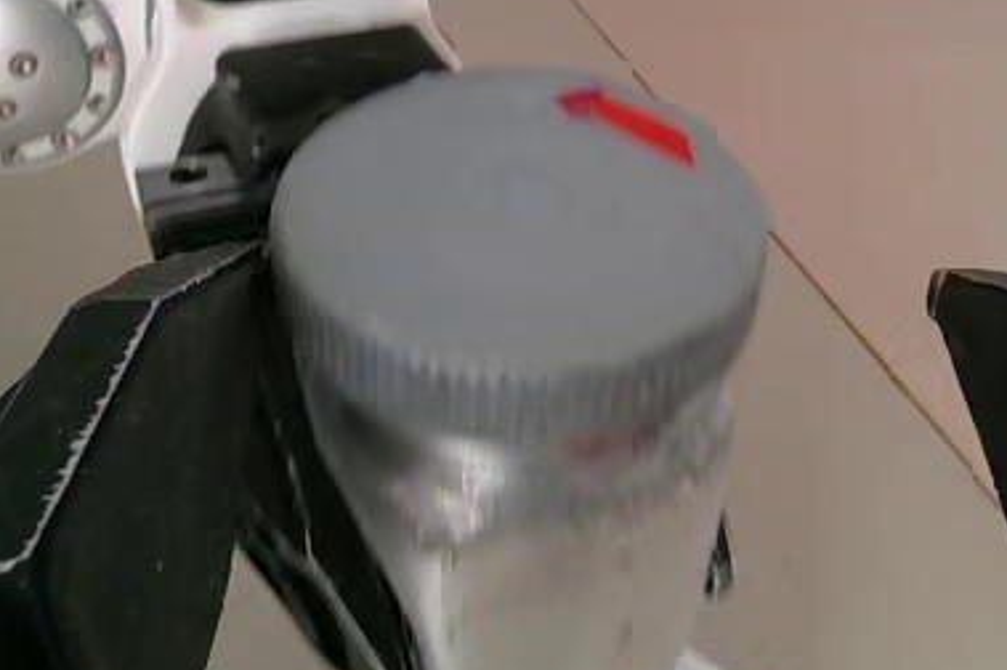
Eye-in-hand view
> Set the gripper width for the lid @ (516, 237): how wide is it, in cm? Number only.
4.6
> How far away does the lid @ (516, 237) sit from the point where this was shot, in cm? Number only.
9.9
